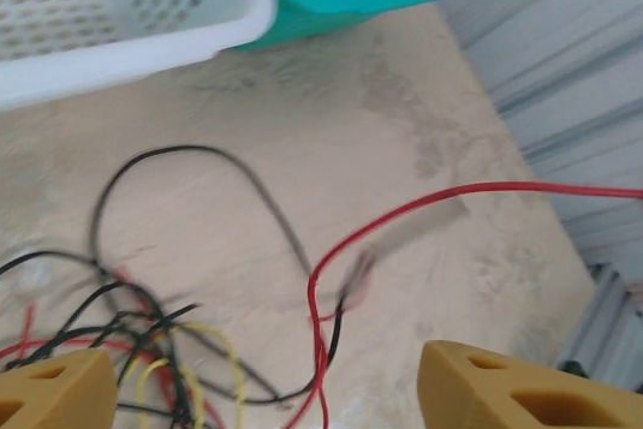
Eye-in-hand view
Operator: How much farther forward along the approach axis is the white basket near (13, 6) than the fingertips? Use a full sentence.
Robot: In the pointing direction, the distance still to close between the jaws and the white basket near (13, 6) is 24.1 centimeters.
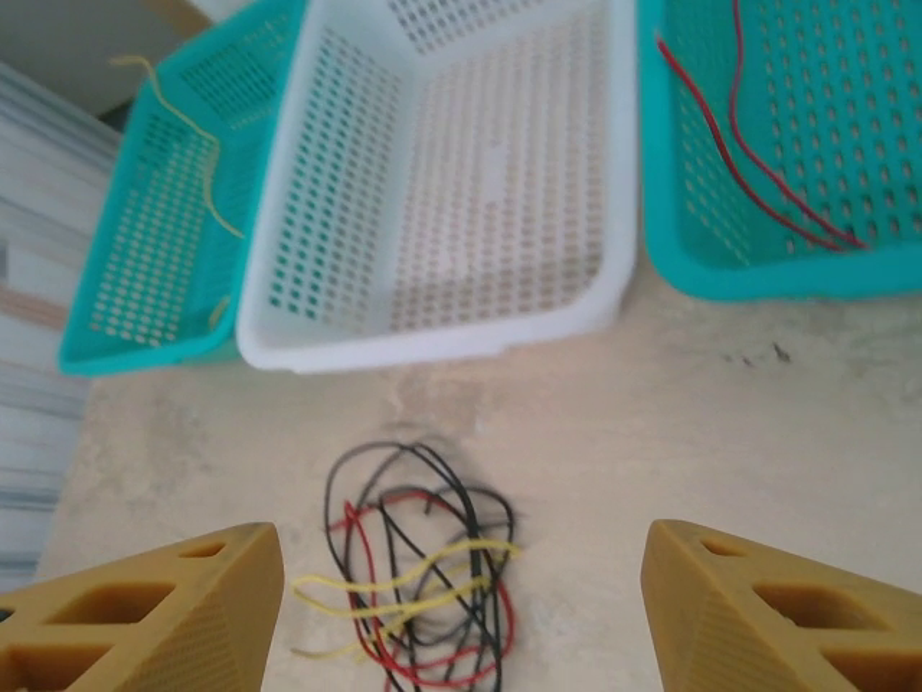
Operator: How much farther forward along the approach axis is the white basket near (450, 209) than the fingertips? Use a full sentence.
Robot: In the pointing direction, the distance still to close between the jaws and the white basket near (450, 209) is 37.4 centimeters.
